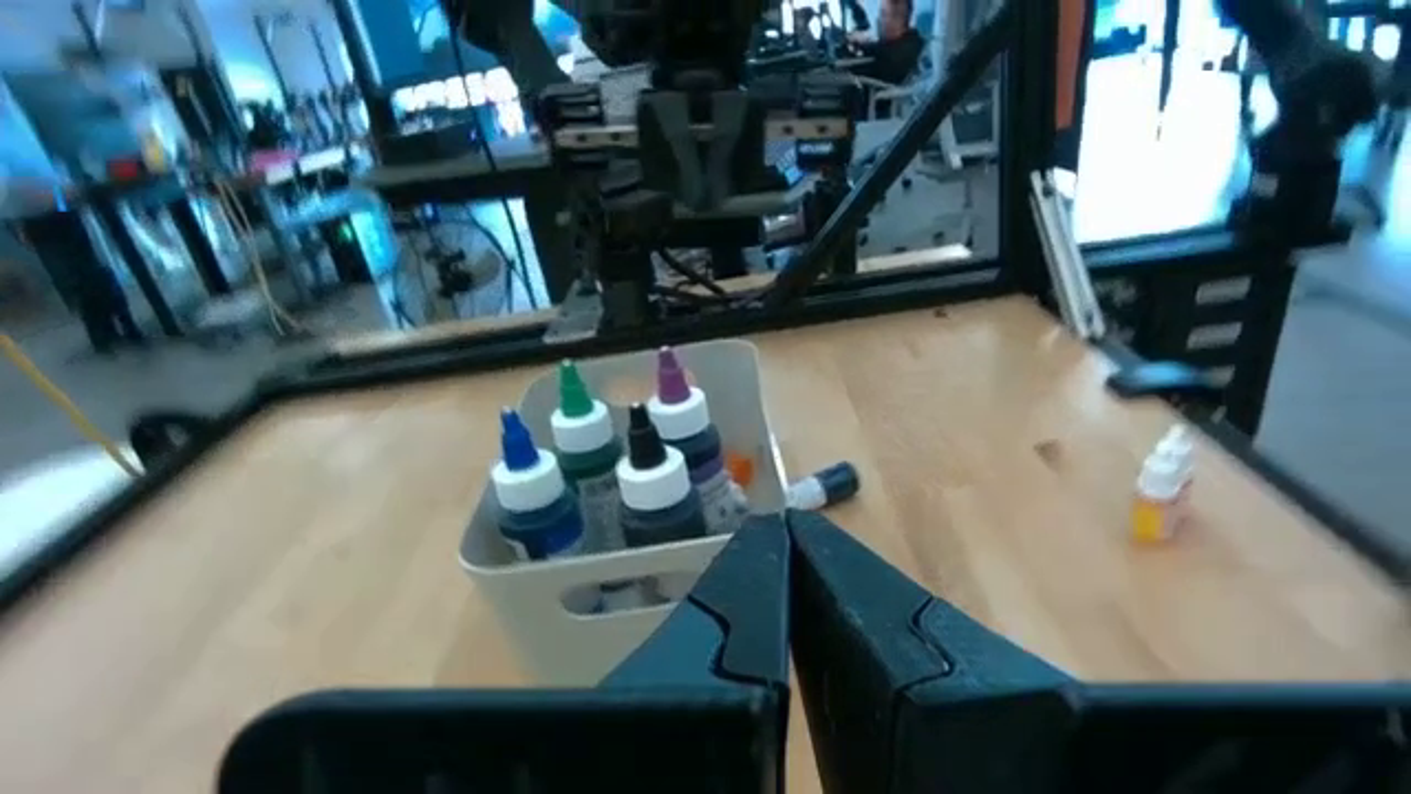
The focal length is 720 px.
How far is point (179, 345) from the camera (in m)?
3.91
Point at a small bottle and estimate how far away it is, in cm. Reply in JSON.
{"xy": [1162, 484], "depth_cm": 32.7}
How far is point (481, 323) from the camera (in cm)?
78.5
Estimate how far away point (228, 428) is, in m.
0.64
